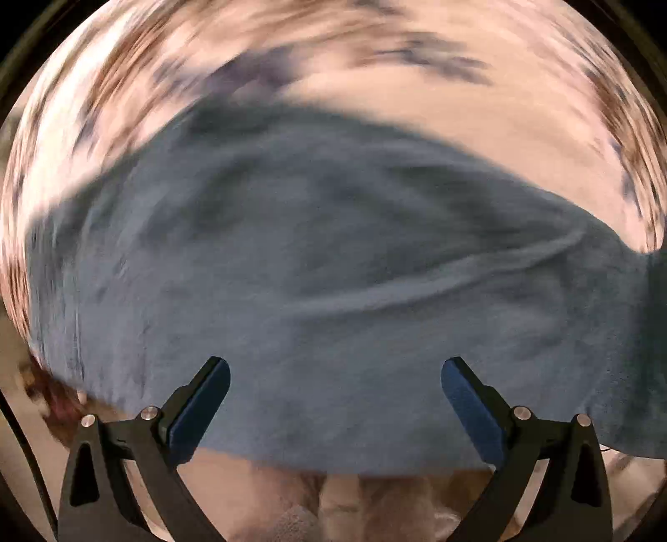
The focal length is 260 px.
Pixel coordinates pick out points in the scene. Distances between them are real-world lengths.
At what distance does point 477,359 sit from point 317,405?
115 mm

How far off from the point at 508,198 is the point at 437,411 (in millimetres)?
153

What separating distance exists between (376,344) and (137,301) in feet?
0.624

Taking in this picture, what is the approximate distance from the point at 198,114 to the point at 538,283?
0.904ft

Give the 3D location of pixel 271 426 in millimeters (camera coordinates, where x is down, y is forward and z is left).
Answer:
(109, 166, 49)

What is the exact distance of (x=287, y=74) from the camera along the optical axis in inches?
5.12

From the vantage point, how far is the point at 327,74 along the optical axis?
0.128 m

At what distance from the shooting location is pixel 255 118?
0.139 meters

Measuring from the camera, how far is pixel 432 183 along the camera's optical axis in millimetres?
138

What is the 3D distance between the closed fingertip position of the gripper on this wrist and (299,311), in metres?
0.039

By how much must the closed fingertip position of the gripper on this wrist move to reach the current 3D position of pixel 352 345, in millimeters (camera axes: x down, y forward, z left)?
(6, 29, -11)

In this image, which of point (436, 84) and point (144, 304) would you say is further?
point (144, 304)

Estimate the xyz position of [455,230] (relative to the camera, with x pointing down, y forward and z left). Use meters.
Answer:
(-0.031, 0.142, -0.073)

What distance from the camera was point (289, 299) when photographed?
158mm

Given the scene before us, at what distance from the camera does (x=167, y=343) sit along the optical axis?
16.6cm

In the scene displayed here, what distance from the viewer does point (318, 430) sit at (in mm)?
162

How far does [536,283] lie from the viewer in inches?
5.52

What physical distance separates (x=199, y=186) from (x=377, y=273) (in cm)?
13.2

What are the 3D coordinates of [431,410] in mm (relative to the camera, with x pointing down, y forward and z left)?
(89, 153, -67)

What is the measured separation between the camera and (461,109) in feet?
0.411

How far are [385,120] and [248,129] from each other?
0.290ft

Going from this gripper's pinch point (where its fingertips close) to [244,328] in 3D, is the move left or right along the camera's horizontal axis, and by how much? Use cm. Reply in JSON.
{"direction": "left", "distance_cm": 6.1}

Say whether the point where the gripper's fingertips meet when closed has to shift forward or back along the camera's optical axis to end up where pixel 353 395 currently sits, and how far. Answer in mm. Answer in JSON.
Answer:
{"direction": "forward", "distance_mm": 29}
